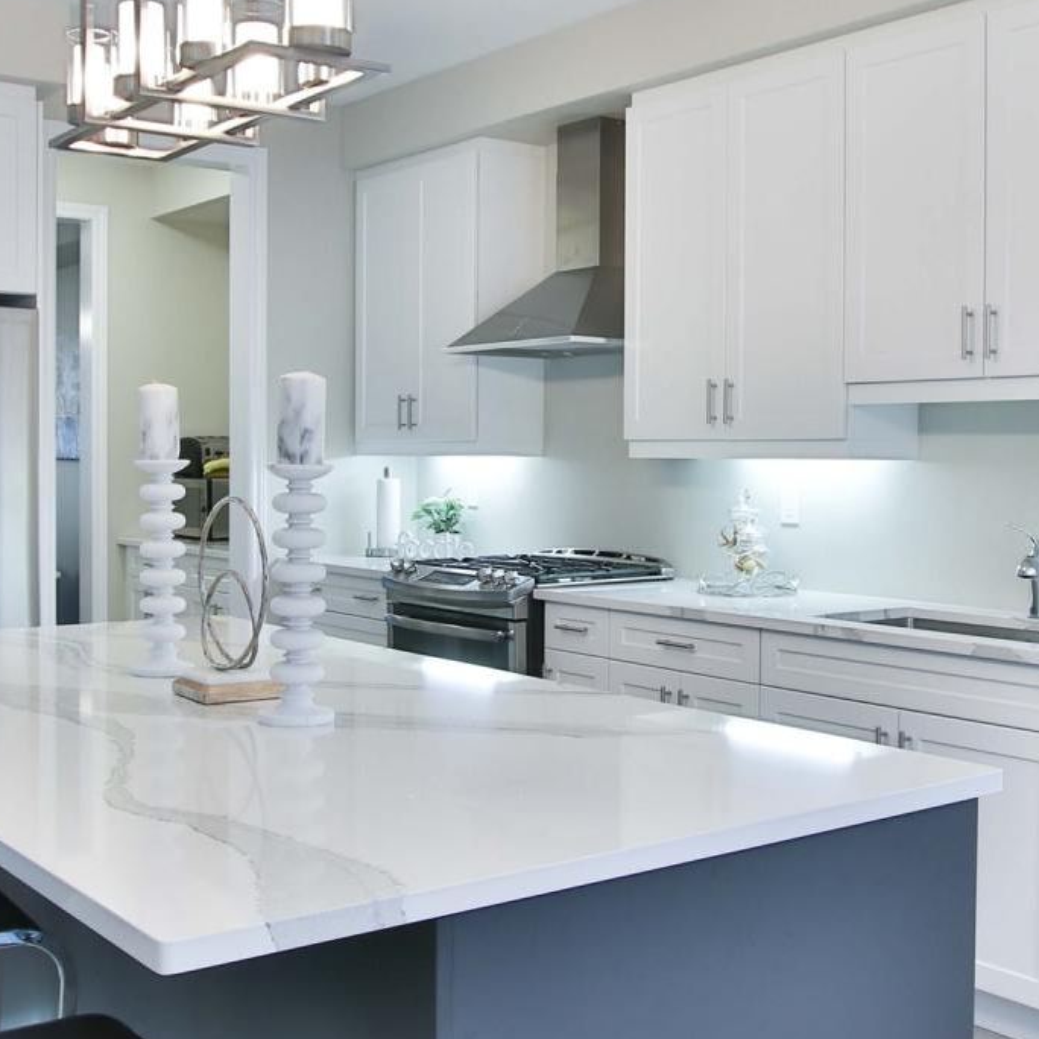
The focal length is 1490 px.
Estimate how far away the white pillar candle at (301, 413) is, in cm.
221.1
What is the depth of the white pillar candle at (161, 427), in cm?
267.6
